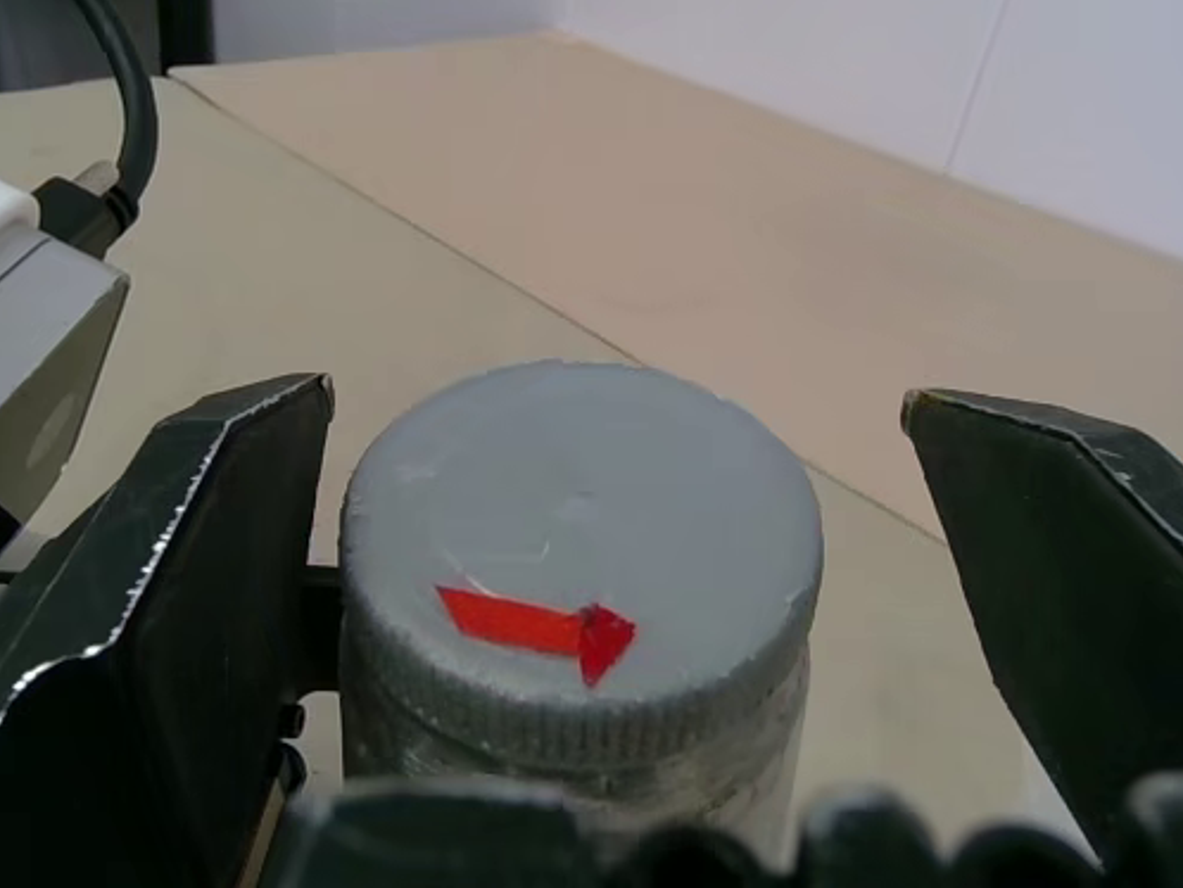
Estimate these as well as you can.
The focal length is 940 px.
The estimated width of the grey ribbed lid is 40 millimetres.
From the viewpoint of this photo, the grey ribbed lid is 82 millimetres away.
